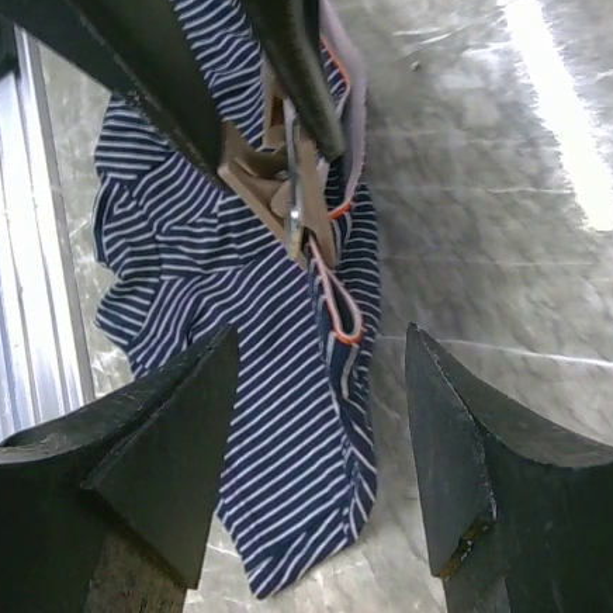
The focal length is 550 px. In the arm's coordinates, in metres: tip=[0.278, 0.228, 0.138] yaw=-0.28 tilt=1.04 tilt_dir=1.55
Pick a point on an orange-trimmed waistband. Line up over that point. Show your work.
Orange-trimmed waistband: pixel (352, 307)
Spot straight below the gripper: (327, 341)
Offset right in the image ≈ 0.005 m
Offset up in the image ≈ 0.010 m
Image right, in the arm's axes = (cos(yaw), sin(yaw)) = (cos(-0.28), sin(-0.28)) = (0.961, -0.276)
Image up, in the arm's axes = (-sin(yaw), cos(yaw)) = (0.276, 0.961)
Move = offset right × image right + offset up × image up = 0.005 × (0.961, -0.276) + 0.010 × (0.276, 0.961) = (0.008, 0.008) m
New position = tip + move = (0.278, 0.228) + (0.008, 0.008) = (0.286, 0.236) m
Distance to move = √(0.008² + 0.008²) = 0.011 m
Lined up before the move (within 0.02 m)? 0.011 < 0.02, so yes
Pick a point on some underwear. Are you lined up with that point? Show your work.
Underwear: pixel (286, 388)
Spot straight below the gripper: (327, 341)
Offset right in the image ≈ -0.081 m
Offset up in the image ≈ -0.026 m
Image right, in the arm's axes = (cos(yaw), sin(yaw)) = (cos(-0.28), sin(-0.28)) = (0.961, -0.276)
Image up, in the arm's axes = (-sin(yaw), cos(yaw)) = (0.276, 0.961)
Move = offset right × image right + offset up × image up = -0.081 × (0.961, -0.276) + (-0.026) × (0.276, 0.961) = (-0.085, -0.003) m
New position = tip + move = (0.278, 0.228) + (-0.085, -0.003) = (0.193, 0.225) m
Distance to move = √((-0.085)² + (-0.003)²) = 0.085 m
Lined up (within 0.02 m)? 0.085 ≥ 0.02, so no
